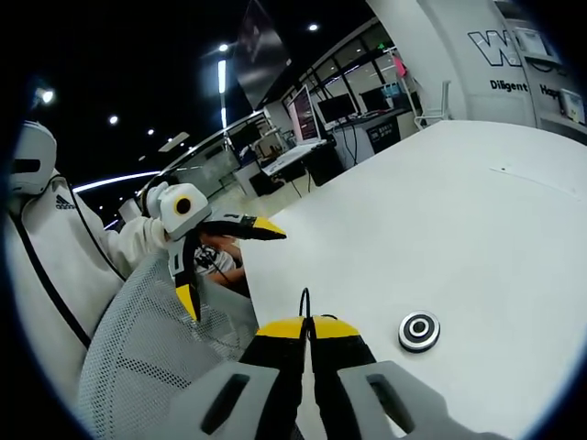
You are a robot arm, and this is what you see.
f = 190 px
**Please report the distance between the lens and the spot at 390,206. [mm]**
roughly 360 mm

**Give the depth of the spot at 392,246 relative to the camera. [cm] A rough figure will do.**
roughly 27 cm

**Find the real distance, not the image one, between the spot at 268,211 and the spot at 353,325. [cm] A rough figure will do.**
roughly 291 cm

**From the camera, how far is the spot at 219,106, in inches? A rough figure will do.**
roughly 151 in

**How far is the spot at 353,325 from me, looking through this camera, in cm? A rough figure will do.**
roughly 20 cm

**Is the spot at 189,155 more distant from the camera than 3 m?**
yes

